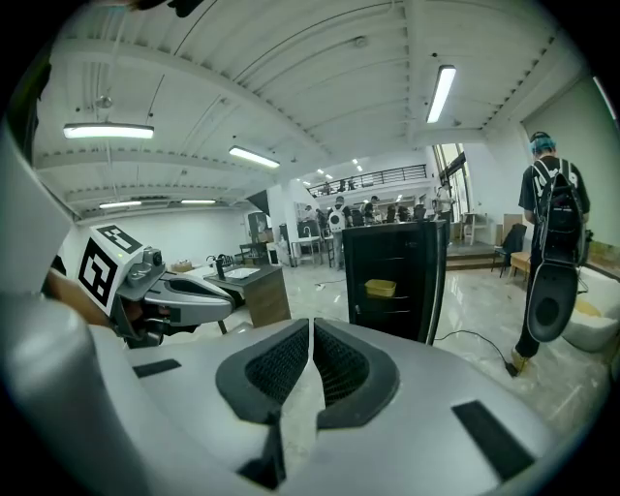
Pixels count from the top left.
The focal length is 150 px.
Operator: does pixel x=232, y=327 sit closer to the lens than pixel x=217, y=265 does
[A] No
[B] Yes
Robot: A
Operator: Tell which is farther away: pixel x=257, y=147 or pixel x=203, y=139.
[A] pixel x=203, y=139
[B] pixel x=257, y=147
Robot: B
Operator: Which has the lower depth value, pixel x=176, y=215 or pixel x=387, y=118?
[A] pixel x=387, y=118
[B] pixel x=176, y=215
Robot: A
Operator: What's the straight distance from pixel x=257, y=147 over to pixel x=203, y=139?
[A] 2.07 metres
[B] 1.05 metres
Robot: B
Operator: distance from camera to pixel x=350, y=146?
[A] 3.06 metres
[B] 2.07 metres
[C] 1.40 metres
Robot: A
